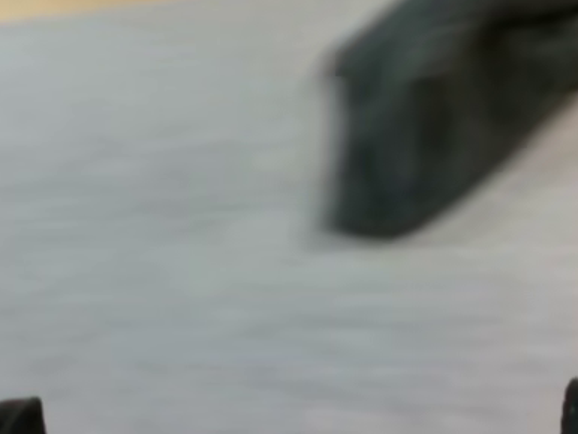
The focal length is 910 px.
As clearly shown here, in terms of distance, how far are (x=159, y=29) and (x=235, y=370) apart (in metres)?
0.282

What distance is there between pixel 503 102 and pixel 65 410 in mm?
277

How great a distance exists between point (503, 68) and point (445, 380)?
6.46 inches

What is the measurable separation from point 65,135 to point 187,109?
86 millimetres

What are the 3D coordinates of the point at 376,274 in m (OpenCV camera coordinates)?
(0.045, 0.030, 0.470)

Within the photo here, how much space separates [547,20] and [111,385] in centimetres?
29.4

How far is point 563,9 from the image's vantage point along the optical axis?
0.486 m

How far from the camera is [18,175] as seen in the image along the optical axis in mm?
588

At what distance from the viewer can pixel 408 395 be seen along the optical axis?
42.6cm

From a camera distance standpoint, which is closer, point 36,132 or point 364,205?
point 364,205

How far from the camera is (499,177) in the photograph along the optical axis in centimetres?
48.4

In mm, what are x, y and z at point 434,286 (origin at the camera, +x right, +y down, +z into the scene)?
(73, 35, 457)

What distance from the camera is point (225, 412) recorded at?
444 millimetres

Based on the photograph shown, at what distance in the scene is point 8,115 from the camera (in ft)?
2.058

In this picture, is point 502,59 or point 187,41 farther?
point 187,41

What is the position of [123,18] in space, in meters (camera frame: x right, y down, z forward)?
(-0.118, -0.141, 0.655)

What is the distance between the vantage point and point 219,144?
1.822 ft

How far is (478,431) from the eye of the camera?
407 mm

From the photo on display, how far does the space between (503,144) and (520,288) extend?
8.3 cm

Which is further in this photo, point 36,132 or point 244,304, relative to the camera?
point 36,132

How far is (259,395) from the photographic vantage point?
0.445 meters
